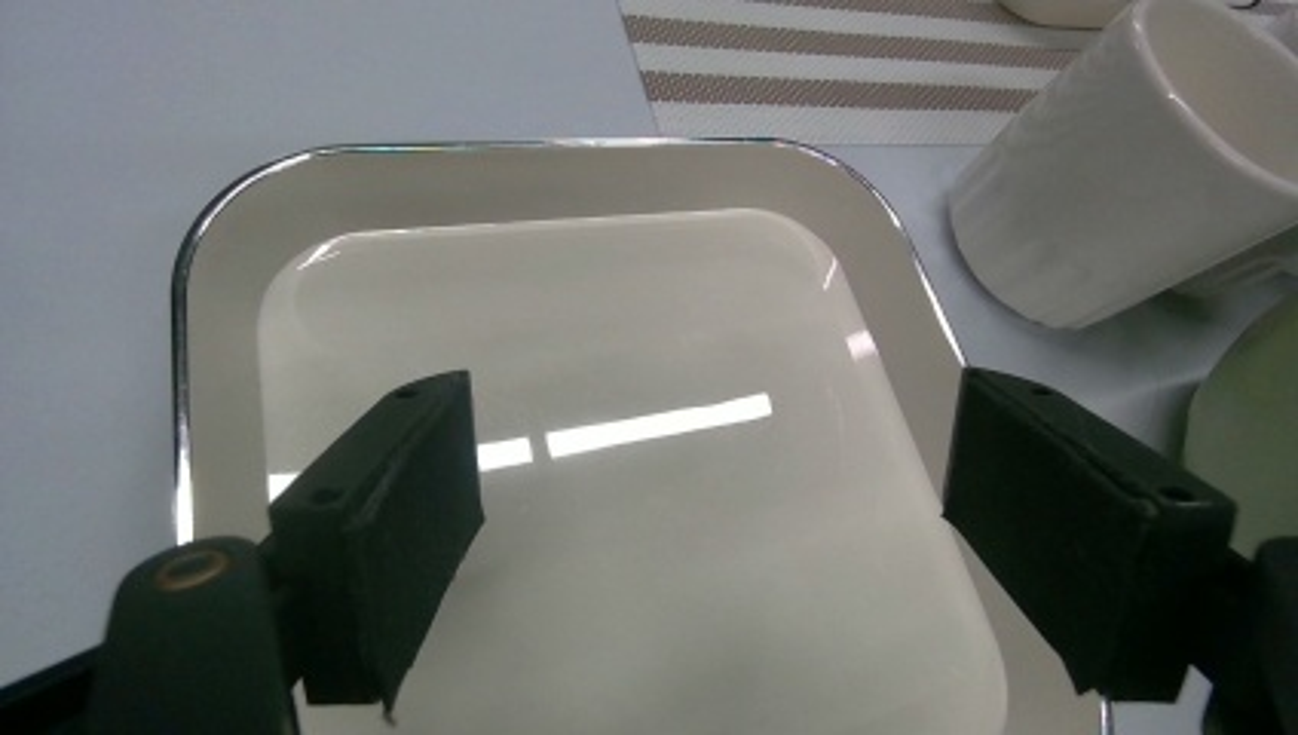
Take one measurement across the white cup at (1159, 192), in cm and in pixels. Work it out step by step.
True size ≈ 5.8 cm
Endpoints: (1054, 83), (1224, 259)
Size in pixels = √((1224 - 1054)² + (259 - 83)²) = 245 px
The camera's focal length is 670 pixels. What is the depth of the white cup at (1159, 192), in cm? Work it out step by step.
Depth = focal length × true size / size in pixels = 670 × 5.8 / 245 = 15.9 cm
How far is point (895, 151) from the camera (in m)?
0.210
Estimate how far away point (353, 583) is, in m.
0.062
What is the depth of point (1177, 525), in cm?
6.4
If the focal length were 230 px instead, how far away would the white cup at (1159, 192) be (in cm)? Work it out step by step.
Depth = focal length × true size / size in pixels = 230 × 5.8 / 245 = 5.4 cm
